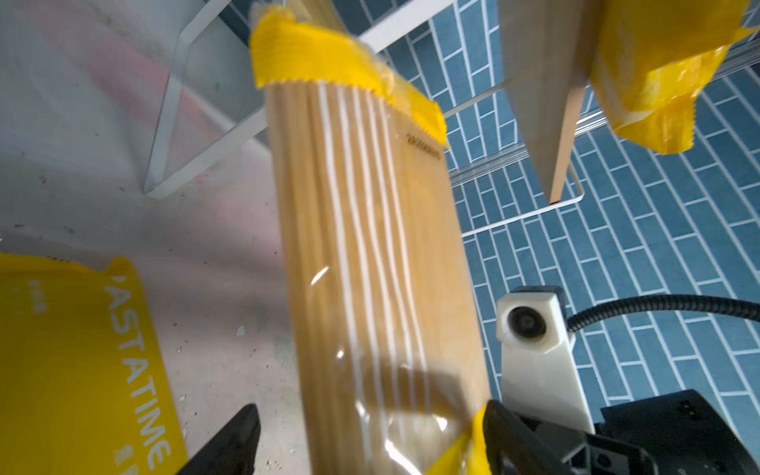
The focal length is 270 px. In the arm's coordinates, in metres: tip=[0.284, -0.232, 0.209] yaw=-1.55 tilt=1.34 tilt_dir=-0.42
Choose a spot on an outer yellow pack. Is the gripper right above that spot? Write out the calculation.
Outer yellow pack: pixel (88, 416)
Spot straight below the gripper: (117, 436)
Gap right in the picture ≈ -0.018 m
Gap up in the picture ≈ 0.008 m
Picture right, in the arm's axes = (cos(yaw), sin(yaw)) = (cos(-1.55), sin(-1.55)) = (0.021, -1.000)
Picture up, in the arm's axes = (-sin(yaw), cos(yaw)) = (1.000, 0.021)
Move = gap right · picture right + gap up · picture up = -0.018 · (0.021, -1.000) + 0.008 · (1.000, 0.021) = (0.008, 0.018) m
Target = tip + move = (0.284, -0.232) + (0.008, 0.018) = (0.292, -0.214) m
Distance to move = √(0.008² + 0.018²) = 0.01970 m
Lined up (within 0.02 m)? 0.01970 < 0.02, so yes
